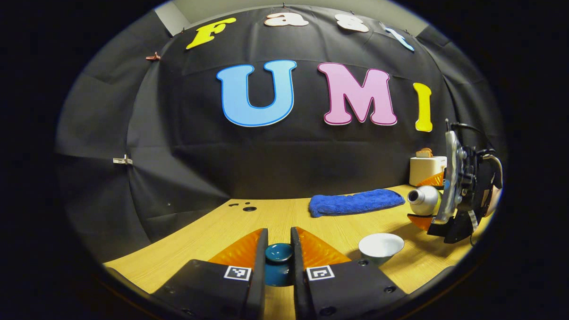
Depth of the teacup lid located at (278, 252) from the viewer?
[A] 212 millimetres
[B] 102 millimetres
[B]
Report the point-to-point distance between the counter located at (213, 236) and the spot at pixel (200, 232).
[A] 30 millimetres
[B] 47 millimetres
[B]
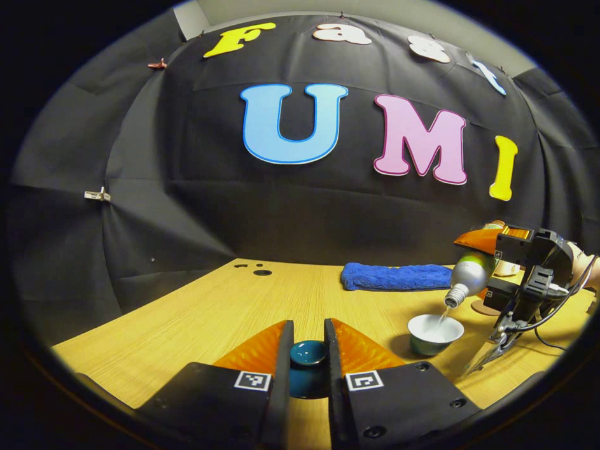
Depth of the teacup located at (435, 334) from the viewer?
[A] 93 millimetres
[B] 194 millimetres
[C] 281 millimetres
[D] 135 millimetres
[B]
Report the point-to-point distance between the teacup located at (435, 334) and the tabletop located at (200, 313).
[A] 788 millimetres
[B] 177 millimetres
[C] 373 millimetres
[C]
